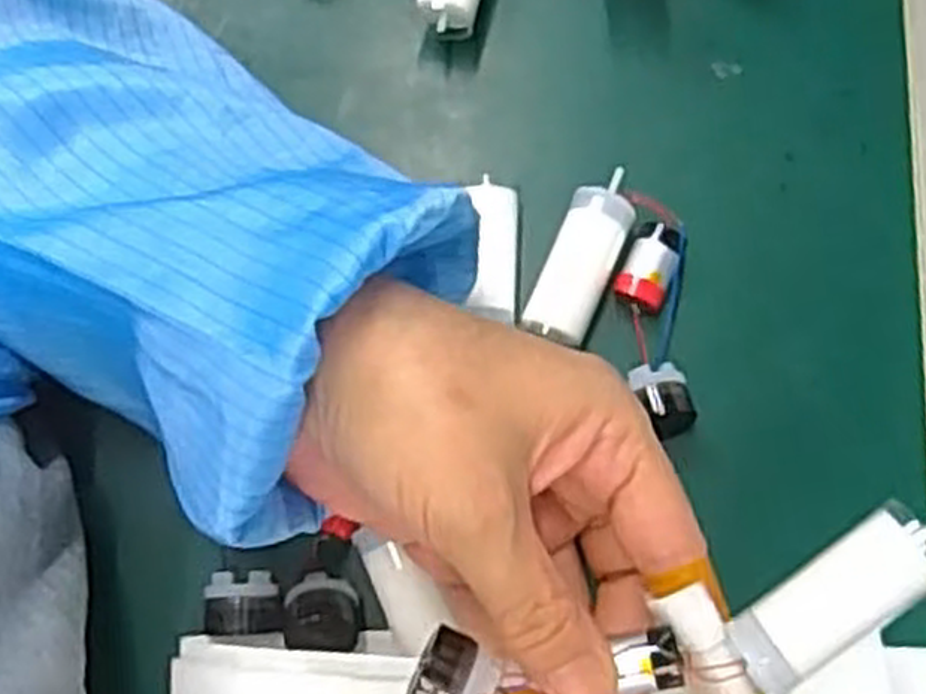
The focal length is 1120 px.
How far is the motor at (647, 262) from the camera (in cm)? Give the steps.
Opposite edges: (674, 228), (631, 311)
Physical size: about 3.0 cm
Size in pixels = sqrt((674 - 631)^2 + (311 - 228)^2) = 93 px
Depth = focal length * physical size / size in pixels = 1120 * 3.0 / 93 = 36.1 cm
